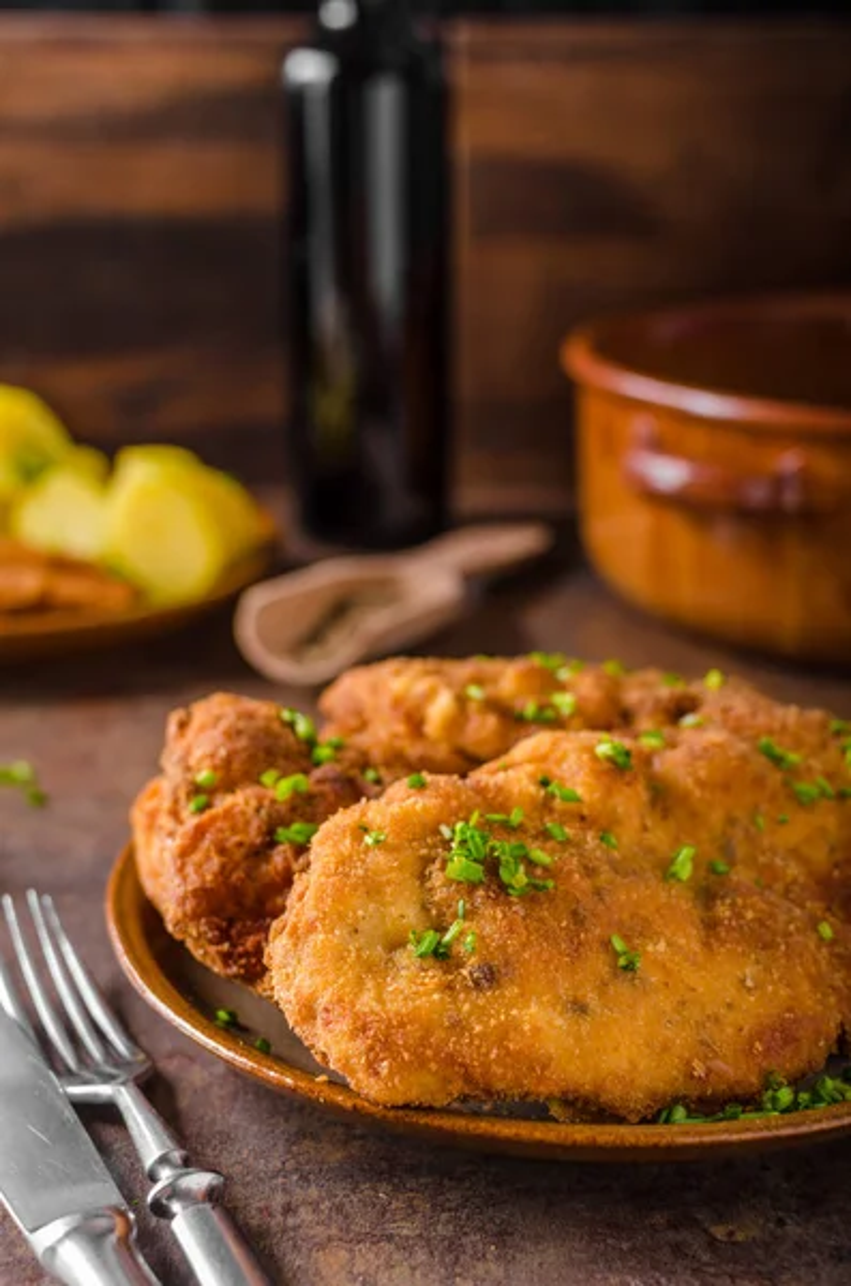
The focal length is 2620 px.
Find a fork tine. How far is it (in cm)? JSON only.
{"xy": [88, 987], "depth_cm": 60.5}
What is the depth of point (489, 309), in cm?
101.3
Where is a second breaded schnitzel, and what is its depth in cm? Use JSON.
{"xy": [526, 704], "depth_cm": 62.2}
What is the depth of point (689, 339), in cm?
90.1
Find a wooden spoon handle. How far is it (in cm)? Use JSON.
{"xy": [485, 547], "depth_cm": 88.6}
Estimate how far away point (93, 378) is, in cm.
102.6
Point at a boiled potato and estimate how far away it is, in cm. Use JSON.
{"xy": [196, 487], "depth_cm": 84.6}
